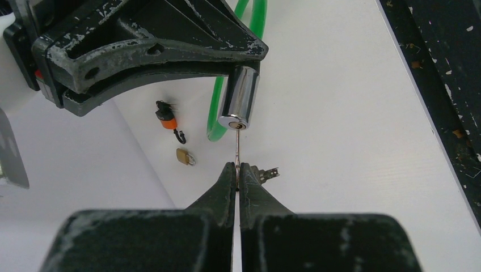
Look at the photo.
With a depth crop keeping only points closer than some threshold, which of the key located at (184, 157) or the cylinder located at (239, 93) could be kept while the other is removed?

the cylinder

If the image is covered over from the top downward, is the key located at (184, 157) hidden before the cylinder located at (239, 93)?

no

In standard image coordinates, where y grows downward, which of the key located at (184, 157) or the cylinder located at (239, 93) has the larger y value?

the key

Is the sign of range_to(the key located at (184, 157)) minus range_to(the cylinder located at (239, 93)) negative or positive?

positive

